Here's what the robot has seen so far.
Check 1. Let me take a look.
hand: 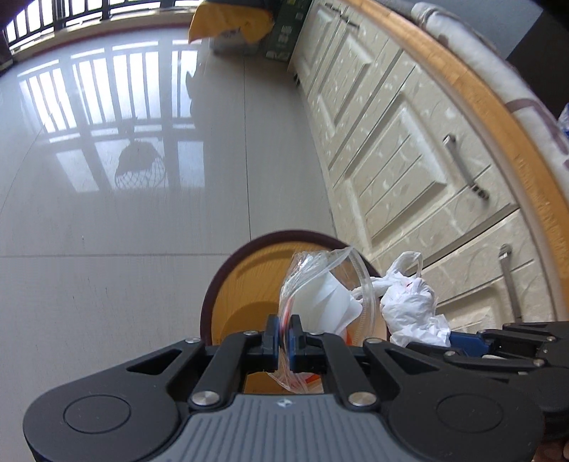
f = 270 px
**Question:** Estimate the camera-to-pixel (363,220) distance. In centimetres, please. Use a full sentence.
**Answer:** Seen from the camera, pixel (363,220) lies at a depth of 52.9cm.

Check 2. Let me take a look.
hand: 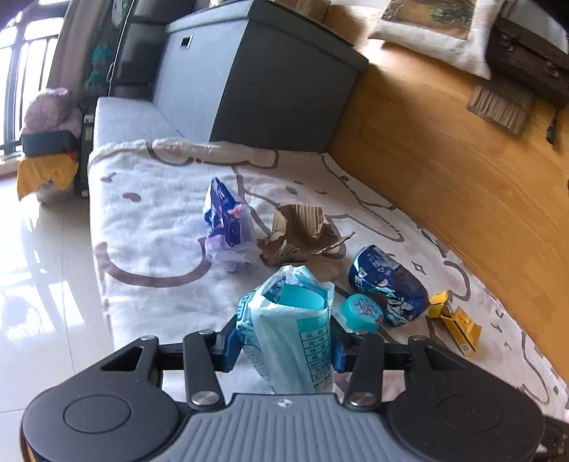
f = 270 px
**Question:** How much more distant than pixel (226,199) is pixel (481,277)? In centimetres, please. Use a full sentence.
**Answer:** How much farther pixel (481,277) is than pixel (226,199) from the camera: 16.1cm.

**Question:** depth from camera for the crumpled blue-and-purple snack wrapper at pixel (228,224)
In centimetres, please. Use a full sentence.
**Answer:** Along the camera's viewing axis, the crumpled blue-and-purple snack wrapper at pixel (228,224) is 26.7cm out.

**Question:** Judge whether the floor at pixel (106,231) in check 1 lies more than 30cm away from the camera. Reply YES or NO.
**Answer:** YES

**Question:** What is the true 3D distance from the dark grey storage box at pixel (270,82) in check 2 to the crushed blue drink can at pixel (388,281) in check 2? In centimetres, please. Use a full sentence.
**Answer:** From the dark grey storage box at pixel (270,82) in check 2 to the crushed blue drink can at pixel (388,281) in check 2 it is 46.3cm.

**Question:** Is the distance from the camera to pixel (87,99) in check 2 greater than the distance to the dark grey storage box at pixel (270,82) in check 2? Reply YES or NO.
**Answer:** YES

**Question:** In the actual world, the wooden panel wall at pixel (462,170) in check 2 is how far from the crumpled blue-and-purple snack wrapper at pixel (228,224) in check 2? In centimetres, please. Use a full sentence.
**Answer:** The real-world distance between the wooden panel wall at pixel (462,170) in check 2 and the crumpled blue-and-purple snack wrapper at pixel (228,224) in check 2 is approximately 51.2cm.

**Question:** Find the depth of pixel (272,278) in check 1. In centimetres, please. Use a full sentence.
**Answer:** Measured from the camera, pixel (272,278) in check 1 is 43.1cm away.

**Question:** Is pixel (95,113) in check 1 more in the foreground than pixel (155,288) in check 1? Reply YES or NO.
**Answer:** NO

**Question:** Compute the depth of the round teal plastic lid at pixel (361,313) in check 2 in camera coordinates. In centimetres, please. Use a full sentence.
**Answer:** Relative to the camera, the round teal plastic lid at pixel (361,313) in check 2 sits at a depth of 27.4cm.

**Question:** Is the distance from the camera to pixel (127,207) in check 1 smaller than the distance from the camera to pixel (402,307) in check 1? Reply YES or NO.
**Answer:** NO

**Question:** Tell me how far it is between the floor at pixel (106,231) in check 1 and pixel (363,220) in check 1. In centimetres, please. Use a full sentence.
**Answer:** The distance of the floor at pixel (106,231) in check 1 from pixel (363,220) in check 1 is about 59.3cm.

